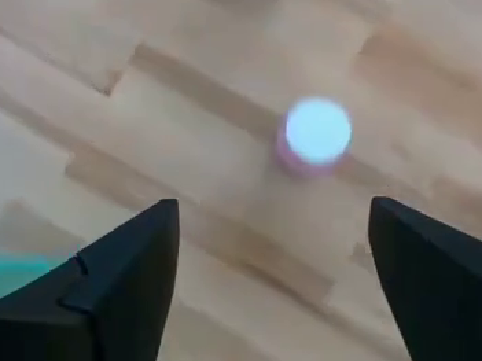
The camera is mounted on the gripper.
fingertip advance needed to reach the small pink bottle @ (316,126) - 7.9 centimetres
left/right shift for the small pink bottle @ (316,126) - 2.0 centimetres right
